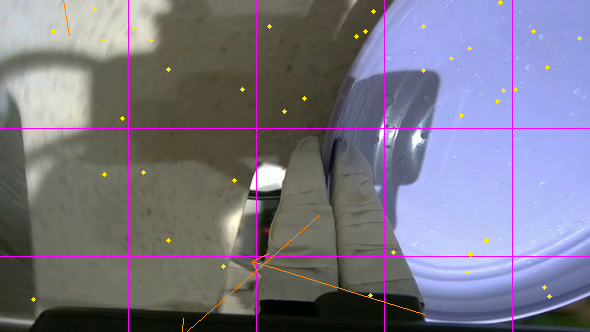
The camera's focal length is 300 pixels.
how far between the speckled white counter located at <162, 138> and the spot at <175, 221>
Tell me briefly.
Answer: approx 121 mm
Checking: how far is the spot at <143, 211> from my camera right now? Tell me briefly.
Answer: 405 mm from the camera.
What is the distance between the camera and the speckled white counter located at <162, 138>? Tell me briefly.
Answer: About 359 mm.
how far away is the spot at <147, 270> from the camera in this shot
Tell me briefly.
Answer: Depth: 451 mm.
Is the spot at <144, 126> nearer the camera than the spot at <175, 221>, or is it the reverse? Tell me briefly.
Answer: I'd say the spot at <144, 126>.
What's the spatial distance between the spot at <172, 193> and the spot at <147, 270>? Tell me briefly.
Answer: 151 mm
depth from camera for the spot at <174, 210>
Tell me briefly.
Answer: Estimated at 402 mm.
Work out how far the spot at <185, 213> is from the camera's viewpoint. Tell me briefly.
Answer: It's roughly 402 mm from the lens.
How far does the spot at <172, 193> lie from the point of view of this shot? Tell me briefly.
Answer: I'd say 392 mm.
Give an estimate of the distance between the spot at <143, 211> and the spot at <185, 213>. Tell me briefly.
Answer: About 60 mm.
